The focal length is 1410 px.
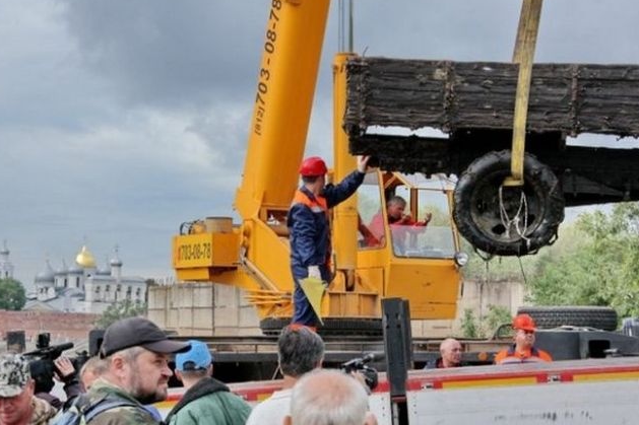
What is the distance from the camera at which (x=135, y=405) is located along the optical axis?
4.56 metres

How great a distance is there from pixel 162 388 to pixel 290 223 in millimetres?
5759

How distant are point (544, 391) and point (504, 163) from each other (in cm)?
229

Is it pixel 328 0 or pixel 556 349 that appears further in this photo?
pixel 328 0

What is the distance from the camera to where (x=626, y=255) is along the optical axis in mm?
32798

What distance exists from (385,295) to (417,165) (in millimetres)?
3496

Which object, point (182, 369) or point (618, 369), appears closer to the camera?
point (182, 369)

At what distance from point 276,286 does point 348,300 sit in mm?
1393

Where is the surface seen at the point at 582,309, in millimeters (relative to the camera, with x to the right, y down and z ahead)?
(2394, 887, 12862)

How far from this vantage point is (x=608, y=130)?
9.87 m

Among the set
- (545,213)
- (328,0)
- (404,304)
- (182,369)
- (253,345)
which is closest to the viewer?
(182,369)

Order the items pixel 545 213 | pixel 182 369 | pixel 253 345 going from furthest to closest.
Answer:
pixel 253 345 > pixel 545 213 > pixel 182 369

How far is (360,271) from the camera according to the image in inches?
546

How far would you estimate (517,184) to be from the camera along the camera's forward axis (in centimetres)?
971

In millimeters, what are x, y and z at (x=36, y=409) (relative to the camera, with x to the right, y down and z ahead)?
(-1260, 876, 6269)

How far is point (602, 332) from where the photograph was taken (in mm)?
10438

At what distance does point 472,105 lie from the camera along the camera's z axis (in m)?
9.79

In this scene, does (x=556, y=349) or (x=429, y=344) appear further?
(x=429, y=344)

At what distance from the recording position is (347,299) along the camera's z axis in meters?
13.1

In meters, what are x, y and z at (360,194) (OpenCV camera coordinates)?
(0.40, -0.18, 13.82)

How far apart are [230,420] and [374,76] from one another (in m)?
4.28

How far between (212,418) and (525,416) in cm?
240

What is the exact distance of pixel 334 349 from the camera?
1139cm
